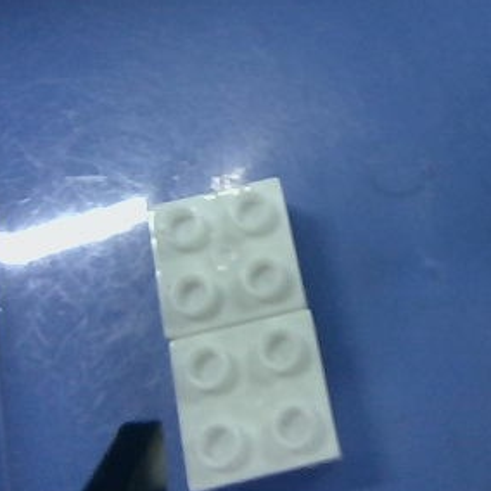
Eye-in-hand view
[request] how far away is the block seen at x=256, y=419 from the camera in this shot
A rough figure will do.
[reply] Depth: 17 centimeters.
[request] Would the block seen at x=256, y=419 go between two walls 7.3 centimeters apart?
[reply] yep
